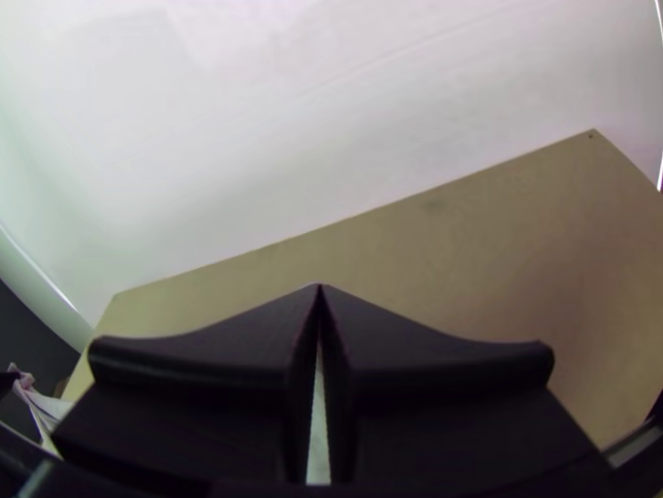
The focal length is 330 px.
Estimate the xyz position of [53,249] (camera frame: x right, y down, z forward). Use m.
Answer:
(-0.855, 0.034, 0.769)

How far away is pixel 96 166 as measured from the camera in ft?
1.839

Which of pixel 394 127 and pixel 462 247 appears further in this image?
pixel 394 127

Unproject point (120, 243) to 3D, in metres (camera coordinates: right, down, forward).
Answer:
(-0.517, 0.000, 0.705)

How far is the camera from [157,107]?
0.474m

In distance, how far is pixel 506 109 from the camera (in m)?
0.434

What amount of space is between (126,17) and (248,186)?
0.376 m

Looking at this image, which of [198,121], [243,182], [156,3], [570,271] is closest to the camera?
[570,271]

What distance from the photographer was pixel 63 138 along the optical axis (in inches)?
20.29

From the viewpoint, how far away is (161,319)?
24.33 inches

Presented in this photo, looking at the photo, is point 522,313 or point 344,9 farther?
point 344,9

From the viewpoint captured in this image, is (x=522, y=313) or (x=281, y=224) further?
(x=281, y=224)

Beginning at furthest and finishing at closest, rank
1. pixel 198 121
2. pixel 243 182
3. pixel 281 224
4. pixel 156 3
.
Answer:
pixel 281 224
pixel 243 182
pixel 198 121
pixel 156 3

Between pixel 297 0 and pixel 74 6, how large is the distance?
16.52 inches

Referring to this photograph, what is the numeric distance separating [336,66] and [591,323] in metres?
0.452

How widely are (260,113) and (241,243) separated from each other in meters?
0.277

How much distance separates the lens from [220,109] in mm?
475

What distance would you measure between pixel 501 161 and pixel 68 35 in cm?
81.2

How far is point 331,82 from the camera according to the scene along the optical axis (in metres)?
0.439

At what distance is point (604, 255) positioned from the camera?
0.272m

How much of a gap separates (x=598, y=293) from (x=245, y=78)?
536 mm

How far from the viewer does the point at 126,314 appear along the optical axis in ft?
2.354

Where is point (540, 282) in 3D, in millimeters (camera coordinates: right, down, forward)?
(222, 43, 304)
